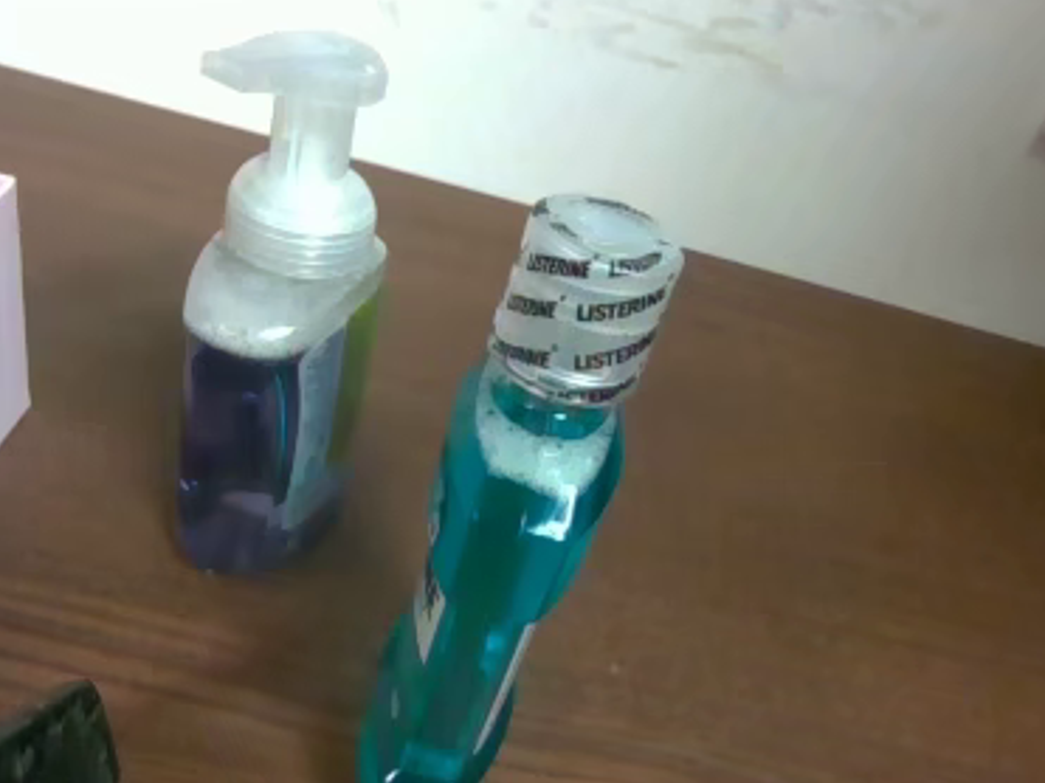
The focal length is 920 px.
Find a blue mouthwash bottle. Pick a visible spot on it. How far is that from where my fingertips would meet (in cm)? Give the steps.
Where the fingertips would meet: at (547, 732), depth ≈ 9.5 cm
Blue mouthwash bottle: at (530, 468), depth ≈ 18.4 cm
Forward = object depth - fingertip depth = 18.4 - 9.5 = 8.9 cm
Right of the fingertips ≈ -0.4 cm
Down from the fingertips ≈ -2.0 cm
Straight-line distance = sqrt(forward^2 + right^2 + down^2) = sqrt(8.9^2 + (-0.4)^2 + (-2.0)^2) = 9.1 cm
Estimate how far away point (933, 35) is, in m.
0.55
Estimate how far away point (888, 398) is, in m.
0.54
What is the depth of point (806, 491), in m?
0.44
